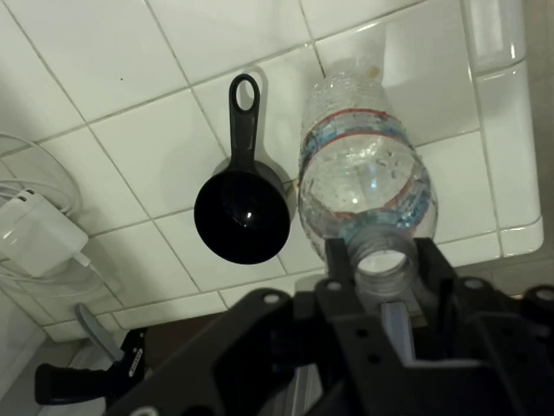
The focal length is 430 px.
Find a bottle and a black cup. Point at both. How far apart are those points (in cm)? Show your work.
Bottle: pixel (368, 198), depth ~ 18.3 cm
Black cup: pixel (243, 219), depth ~ 43.1 cm
Gap in the image plane ~ 8.9 cm
Depth gap = 43.1 - 18.3 = 24.8 cm
Total distance = sqrt(gap in the image plane**2 + depth gap**2) = sqrt(8.9**2 + 24.8**2) = 26.3 cm
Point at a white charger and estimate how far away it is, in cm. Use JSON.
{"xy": [29, 231], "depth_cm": 43.7}
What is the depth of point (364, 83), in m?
0.292
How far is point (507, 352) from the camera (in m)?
0.091
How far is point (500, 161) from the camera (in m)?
0.383
